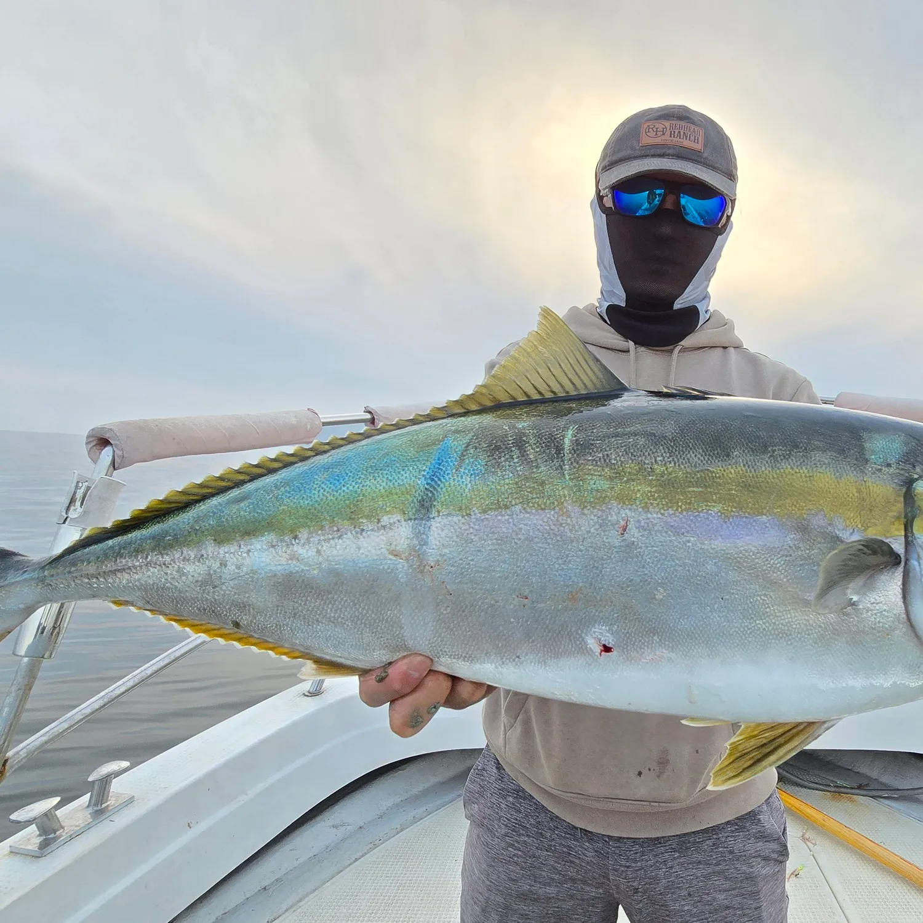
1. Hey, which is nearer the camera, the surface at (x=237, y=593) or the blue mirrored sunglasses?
the surface at (x=237, y=593)
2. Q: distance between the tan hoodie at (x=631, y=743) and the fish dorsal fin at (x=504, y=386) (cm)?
37.3 centimeters
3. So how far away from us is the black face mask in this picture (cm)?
96.0 centimeters
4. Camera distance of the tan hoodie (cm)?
76.6 centimeters
